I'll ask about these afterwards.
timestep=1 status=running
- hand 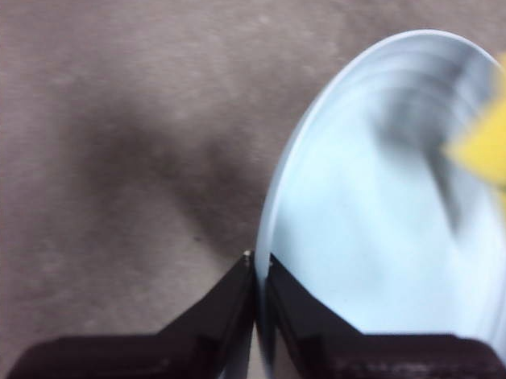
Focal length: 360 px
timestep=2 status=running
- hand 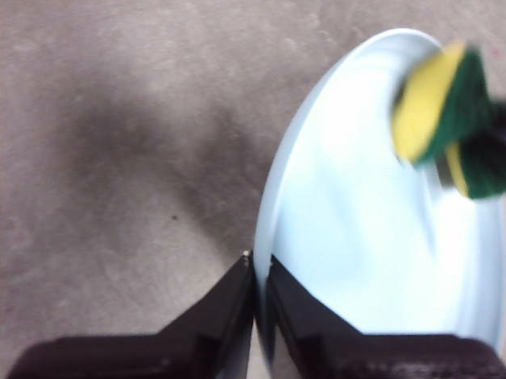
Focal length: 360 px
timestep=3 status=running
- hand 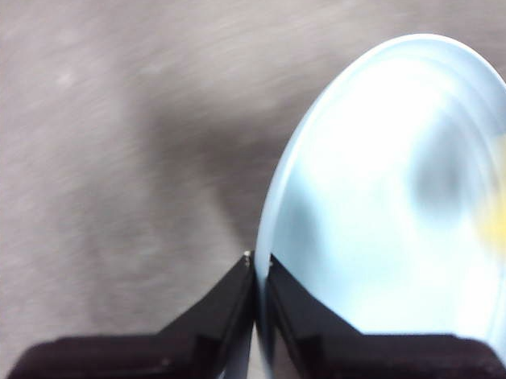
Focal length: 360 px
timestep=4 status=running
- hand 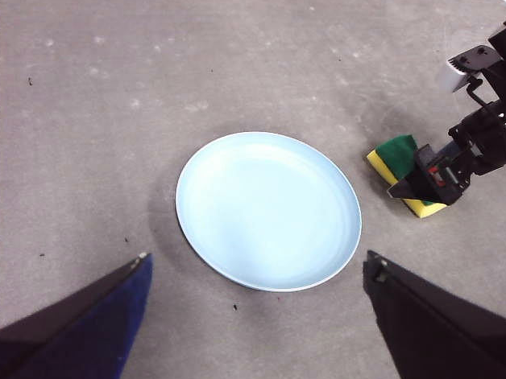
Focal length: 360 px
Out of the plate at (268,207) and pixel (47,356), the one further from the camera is the plate at (268,207).
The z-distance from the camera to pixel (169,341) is 31.4 centimetres.
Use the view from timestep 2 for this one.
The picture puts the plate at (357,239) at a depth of 17.0 centimetres.
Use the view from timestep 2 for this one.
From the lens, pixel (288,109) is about 31.8 centimetres away.
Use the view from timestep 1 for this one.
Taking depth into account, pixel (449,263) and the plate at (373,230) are 5.7 centimetres apart.
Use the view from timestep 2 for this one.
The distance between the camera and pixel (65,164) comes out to 26.6 centimetres.
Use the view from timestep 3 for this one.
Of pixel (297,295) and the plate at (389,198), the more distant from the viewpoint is the plate at (389,198).
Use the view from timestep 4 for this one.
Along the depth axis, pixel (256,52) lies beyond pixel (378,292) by 47.7 centimetres.
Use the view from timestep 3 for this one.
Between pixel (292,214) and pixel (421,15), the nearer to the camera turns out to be pixel (292,214).
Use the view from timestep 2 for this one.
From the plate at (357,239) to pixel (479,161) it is 9.1 centimetres.
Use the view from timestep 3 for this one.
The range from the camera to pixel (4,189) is 27.6 centimetres.
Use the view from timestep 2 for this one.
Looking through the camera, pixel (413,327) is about 18.8 centimetres away.
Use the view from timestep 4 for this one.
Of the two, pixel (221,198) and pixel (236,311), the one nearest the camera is pixel (236,311).
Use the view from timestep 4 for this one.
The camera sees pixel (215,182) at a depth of 41.7 centimetres.
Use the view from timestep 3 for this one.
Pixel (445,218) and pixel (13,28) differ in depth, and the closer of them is pixel (445,218).
